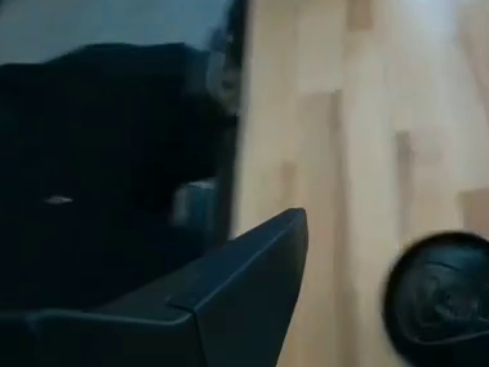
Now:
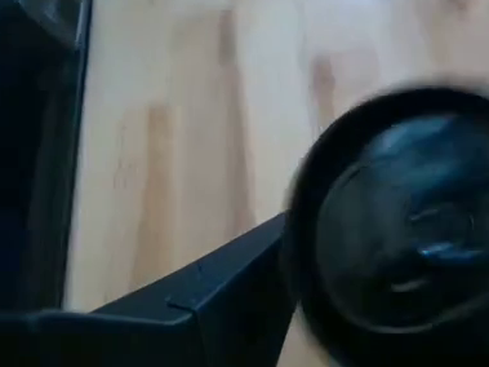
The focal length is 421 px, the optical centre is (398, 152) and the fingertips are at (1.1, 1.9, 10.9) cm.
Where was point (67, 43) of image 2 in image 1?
[233, 113]
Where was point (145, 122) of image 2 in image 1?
[279, 173]
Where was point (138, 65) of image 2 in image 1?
[275, 129]
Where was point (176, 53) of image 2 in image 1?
[300, 122]
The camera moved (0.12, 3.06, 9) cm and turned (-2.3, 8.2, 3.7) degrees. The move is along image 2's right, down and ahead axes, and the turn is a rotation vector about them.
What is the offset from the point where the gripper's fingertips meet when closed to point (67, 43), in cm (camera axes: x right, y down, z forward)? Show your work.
Match in image 1: (233, 113)
Lens distortion: small
Corrected for the turn = (233, 113) rotated by (2.3, -8.2, -3.7) degrees = (155, 106)
Parallax in x = 155 - 67 = 88 px
Pixels from centre = 155 - 398 = -243 px
Depth = (focal length * move right - pixels from centre * move ahead) / parallax = (421 * 0.12 - (-243) * 9) / 88 = (50.52 - (-2187)) / 88 = 2237.52 / 88 = 25.4 cm
Right of the camera: about -20.3 cm
Down from the camera: about -6.7 cm
Offset = (right, down, depth) - fingertips = (-20.3, -6.7, 25.4) - (1.1, 1.9, 10.9) = (-21.4, -8.6, 14.5) cm
Between the fingers? no
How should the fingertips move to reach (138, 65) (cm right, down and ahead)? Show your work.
Match in image 1: (275, 129)
Lens distortion: small
Corrected for the turn = (275, 129) rotated by (2.3, -8.2, -3.7) degrees = (204, 121)
Parallax in x = 204 - 138 = 66 px
Pixels from centre = 204 - 398 = -194 px
Depth = (focal length * move right - pixels from centre * move ahead) / parallax = (421 * 0.12 - (-194) * 9) / 66 = (50.52 - (-1746)) / 66 = 1796.52 / 66 = 27.2 cm
Right of the camera: about -17.0 cm
Down from the camera: about -5.7 cm
Offset = (right, down, depth) - fingertips = (-17.0, -5.7, 27.2) - (1.1, 1.9, 10.9) = (-18.1, -7.6, 16.3) cm
Between the fingers? no
